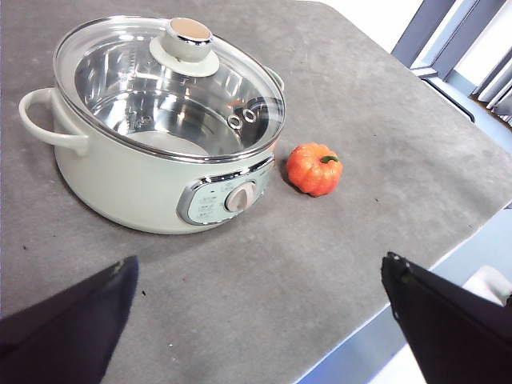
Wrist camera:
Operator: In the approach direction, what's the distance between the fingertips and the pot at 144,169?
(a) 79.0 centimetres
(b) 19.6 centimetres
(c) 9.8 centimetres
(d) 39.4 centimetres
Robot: (b) 19.6 centimetres
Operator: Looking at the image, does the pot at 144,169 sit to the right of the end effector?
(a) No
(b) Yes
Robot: (a) No
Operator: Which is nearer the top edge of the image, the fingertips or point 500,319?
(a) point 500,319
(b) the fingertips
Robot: (b) the fingertips
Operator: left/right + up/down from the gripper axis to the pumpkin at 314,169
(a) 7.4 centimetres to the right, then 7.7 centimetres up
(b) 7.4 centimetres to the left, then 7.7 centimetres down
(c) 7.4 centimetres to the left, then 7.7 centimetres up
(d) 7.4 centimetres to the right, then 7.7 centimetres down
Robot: (d) 7.4 centimetres to the right, then 7.7 centimetres down
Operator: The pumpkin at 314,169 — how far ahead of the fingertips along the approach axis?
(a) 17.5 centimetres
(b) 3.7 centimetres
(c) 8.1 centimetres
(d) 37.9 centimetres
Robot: (d) 37.9 centimetres
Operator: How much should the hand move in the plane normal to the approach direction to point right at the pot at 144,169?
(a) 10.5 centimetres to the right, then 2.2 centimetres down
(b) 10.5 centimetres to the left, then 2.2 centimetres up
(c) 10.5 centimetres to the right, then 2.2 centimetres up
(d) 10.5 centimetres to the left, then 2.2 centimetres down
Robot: (d) 10.5 centimetres to the left, then 2.2 centimetres down
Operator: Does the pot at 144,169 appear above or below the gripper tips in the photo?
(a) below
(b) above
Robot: (b) above
